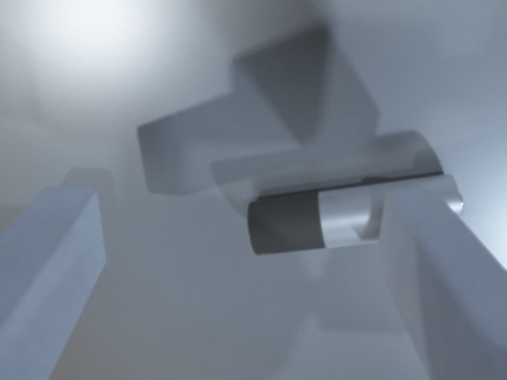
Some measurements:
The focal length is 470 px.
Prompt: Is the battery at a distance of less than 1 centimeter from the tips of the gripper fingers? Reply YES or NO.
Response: NO

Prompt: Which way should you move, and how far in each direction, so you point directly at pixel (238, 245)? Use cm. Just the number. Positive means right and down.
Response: [-0.1, +1.9]

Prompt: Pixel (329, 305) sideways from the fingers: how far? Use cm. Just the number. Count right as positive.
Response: +2.6

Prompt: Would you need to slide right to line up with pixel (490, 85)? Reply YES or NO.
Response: YES

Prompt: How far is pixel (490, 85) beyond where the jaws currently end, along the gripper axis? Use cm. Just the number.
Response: 1.0

